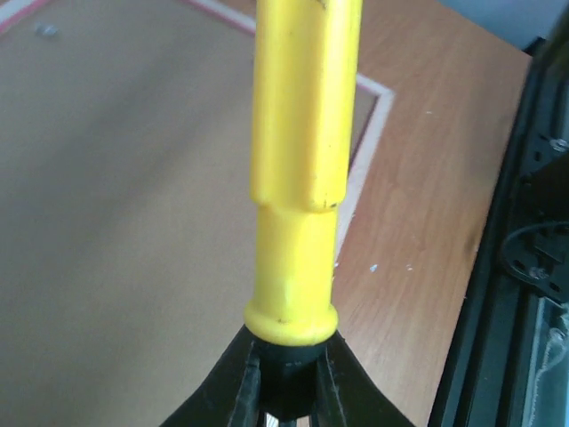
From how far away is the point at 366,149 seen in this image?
324 mm

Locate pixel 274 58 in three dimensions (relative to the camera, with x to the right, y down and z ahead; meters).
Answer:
(-0.001, -0.027, 0.061)

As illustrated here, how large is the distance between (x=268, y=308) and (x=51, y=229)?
0.727ft

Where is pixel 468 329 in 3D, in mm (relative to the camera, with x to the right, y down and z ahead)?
(147, 91, 272)

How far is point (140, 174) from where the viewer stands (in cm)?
26.3

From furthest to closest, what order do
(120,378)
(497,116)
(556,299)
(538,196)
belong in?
(497,116) > (538,196) > (556,299) > (120,378)

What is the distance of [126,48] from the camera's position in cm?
31.2

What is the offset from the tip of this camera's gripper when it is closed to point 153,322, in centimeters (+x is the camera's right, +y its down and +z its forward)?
(-8.3, 3.4, 12.6)

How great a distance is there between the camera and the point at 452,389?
24.7 centimetres

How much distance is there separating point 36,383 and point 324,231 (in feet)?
0.702

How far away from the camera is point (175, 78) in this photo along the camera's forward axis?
1.019 ft

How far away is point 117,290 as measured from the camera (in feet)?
0.736

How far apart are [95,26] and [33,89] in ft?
0.290

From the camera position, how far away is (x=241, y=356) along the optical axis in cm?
6.9

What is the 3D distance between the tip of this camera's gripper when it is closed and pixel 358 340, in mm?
172

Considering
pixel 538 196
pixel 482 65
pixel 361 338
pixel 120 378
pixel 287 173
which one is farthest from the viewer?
pixel 482 65

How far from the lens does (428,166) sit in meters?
0.339

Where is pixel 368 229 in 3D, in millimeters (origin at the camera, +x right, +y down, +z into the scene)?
(73, 13, 291)

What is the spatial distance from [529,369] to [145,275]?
29.6 cm

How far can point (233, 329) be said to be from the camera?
0.757 feet

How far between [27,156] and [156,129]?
93 millimetres

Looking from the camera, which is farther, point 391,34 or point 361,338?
point 391,34

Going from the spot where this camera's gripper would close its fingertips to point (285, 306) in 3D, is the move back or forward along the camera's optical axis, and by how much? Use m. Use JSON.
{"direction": "back", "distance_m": 0.029}

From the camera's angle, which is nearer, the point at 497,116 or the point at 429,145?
the point at 429,145

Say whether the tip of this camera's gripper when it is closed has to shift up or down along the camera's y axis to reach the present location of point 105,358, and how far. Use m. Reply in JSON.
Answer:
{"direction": "down", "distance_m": 0.051}

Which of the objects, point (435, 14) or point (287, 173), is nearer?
point (287, 173)

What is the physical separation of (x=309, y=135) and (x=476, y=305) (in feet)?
0.935
